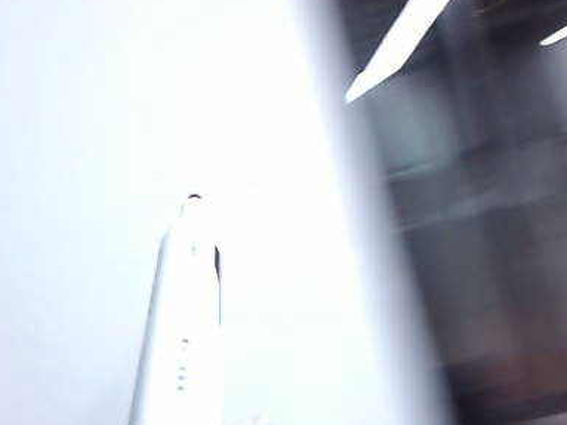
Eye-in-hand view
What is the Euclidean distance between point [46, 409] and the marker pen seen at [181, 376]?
about 0.23 meters
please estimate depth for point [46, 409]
about 0.31 meters
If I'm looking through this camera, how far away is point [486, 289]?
about 2.83 meters
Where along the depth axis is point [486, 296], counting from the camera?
about 2.83 meters
